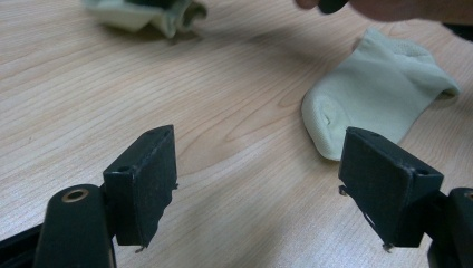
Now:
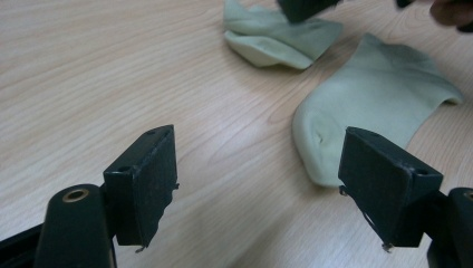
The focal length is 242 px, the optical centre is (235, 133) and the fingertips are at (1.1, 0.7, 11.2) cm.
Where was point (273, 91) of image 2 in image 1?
[284, 77]
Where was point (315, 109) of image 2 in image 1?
[323, 94]
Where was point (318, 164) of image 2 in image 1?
[327, 142]
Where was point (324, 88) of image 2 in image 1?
[330, 77]
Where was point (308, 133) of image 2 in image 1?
[317, 115]
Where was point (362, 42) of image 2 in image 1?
[365, 37]
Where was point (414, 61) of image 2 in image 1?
[414, 56]
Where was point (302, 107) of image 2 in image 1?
[310, 94]
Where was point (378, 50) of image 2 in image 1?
[381, 45]
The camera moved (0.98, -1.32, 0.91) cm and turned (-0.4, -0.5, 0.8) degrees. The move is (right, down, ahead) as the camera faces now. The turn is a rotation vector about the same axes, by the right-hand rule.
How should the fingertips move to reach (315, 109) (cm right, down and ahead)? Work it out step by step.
Same point in image 1: (323, 94)
Lens distortion: small
Corrected for the turn = (323, 94) rotated by (0.4, 0.5, -0.8) degrees = (325, 91)
Parallax in y = 91 - 109 = -18 px
Pixels from centre = 91 - 133 = -42 px
Depth = (focal length · move down - pixels from centre · move ahead) / parallax = (242 · (-1.32) - (-42) · 0.91) / (-18) = (-319.44 - (-38.22)) / (-18) = -281.22 / (-18) = 15.6 cm
Right of the camera = (x - centre x) · depth / focal length = (315 - 235) · 15.6 / 242 = 5.2 cm
Down from the camera = (y - centre y) · depth / focal length = (109 - 133) · 15.6 / 242 = -1.5 cm
From the fingertips = (right, down, depth) - fingertips = (5.2, -1.5, 15.6) - (1.1, 0.7, 11.2) = (4.1, -2.2, 4.4) cm
Would closing now pinch that exact spot? no
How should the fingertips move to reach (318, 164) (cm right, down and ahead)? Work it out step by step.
Same point in image 1: (327, 142)
Lens distortion: small
Corrected for the turn = (327, 142) rotated by (0.4, 0.5, -0.8) degrees = (330, 139)
Parallax in y = 139 - 164 = -25 px
Pixels from centre = 139 - 133 = 6 px
Depth = (focal length · move down - pixels from centre · move ahead) / parallax = (242 · (-1.32) - 6 · 0.91) / (-25) = (-319.44 - 5.46) / (-25) = -324.9 / (-25) = 13.0 cm
Right of the camera = (x - centre x) · depth / focal length = (318 - 235) · 13.0 / 242 = 4.5 cm
Down from the camera = (y - centre y) · depth / focal length = (164 - 133) · 13.0 / 242 = 1.7 cm
From the fingertips = (right, down, depth) - fingertips = (4.5, 1.7, 13.0) - (1.1, 0.7, 11.2) = (3.4, 1.0, 1.8) cm
Would closing now pinch that exact spot? maybe
